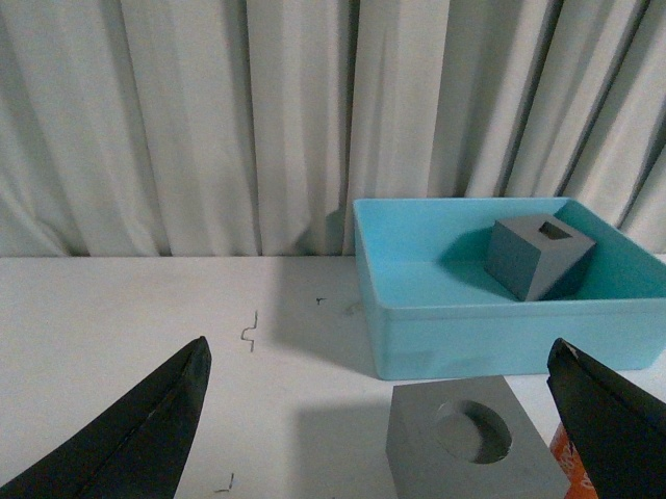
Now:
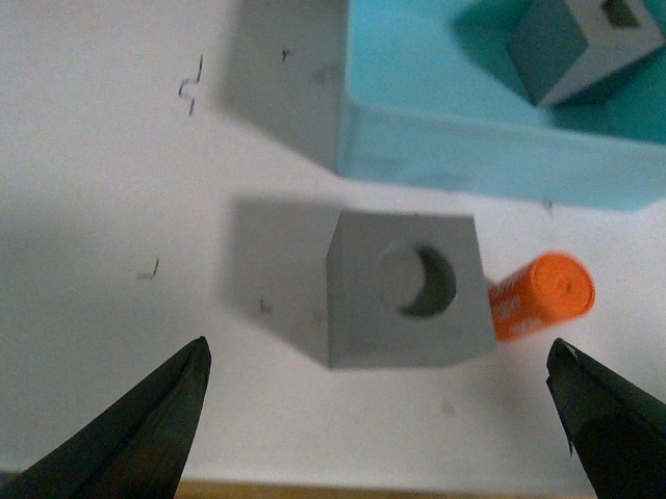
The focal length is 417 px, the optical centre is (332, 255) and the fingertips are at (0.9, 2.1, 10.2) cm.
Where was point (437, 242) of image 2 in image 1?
[479, 399]
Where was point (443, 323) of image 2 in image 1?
[511, 466]
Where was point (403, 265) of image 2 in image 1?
[458, 425]
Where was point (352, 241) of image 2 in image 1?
[409, 408]
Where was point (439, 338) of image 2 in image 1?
[512, 480]
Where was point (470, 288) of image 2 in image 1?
[522, 431]
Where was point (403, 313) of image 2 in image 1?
[471, 463]
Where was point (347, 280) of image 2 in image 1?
[414, 440]
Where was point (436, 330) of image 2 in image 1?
[506, 472]
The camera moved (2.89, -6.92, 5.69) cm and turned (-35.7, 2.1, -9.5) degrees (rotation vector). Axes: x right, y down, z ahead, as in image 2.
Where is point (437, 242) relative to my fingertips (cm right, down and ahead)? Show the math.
Match in image 1: (479, 399)
Lens distortion: small
Without the rotation = (479, 399) rotated by (35.7, -2.1, 9.5) degrees = (455, 152)
Disparity in y = 152 - 242 = -90 px
Pixels from centre = 152 - 255 = -103 px
Depth = (focal length * move down - pixels from centre * move ahead) / disparity = (417 * (-6.92) - (-103) * 5.69) / (-90) = (-2885.64 - (-586.07)) / (-90) = -2299.57 / (-90) = 25.6 cm
Right of the camera = (x - centre x) * depth / focal length = (437 - 332) * 25.6 / 417 = 6.4 cm
Down from the camera = (y - centre y) * depth / focal length = (242 - 255) * 25.6 / 417 = -0.8 cm
From the fingertips = (right, down, depth) - fingertips = (6.4, -0.8, 25.6) - (0.9, 2.1, 10.2) = (5.5, -2.9, 15.4) cm
Would the fingertips close on that exact spot? no
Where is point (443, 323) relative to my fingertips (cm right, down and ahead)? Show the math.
Match in image 1: (511, 466)
Lens distortion: small
Without the rotation = (511, 466) rotated by (35.7, -2.1, 9.5) degrees = (462, 212)
Disparity in y = 212 - 323 = -111 px
Pixels from centre = 212 - 255 = -43 px
Depth = (focal length * move down - pixels from centre * move ahead) / disparity = (417 * (-6.92) - (-43) * 5.69) / (-111) = (-2885.64 - (-244.67)) / (-111) = -2640.97 / (-111) = 23.8 cm
Right of the camera = (x - centre x) * depth / focal length = (443 - 332) * 23.8 / 417 = 6.3 cm
Down from the camera = (y - centre y) * depth / focal length = (323 - 255) * 23.8 / 417 = 3.9 cm
From the fingertips = (right, down, depth) - fingertips = (6.3, 3.9, 23.8) - (0.9, 2.1, 10.2) = (5.4, 1.8, 13.6) cm
Would the fingertips close on that exact spot? no
